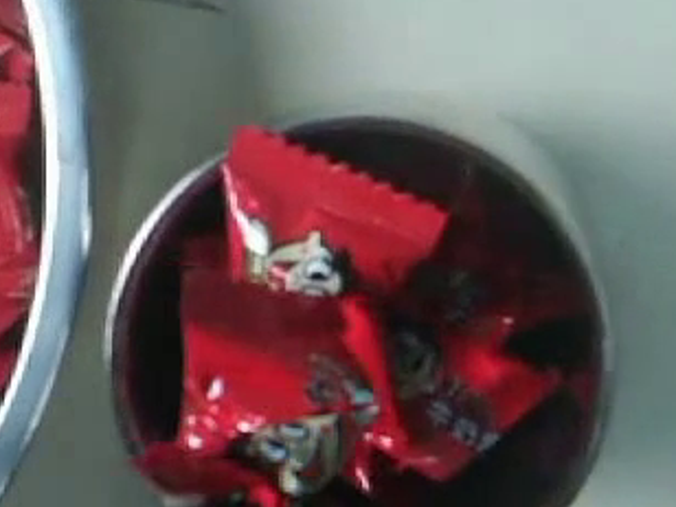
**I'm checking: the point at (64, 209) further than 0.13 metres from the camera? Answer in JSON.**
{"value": true}

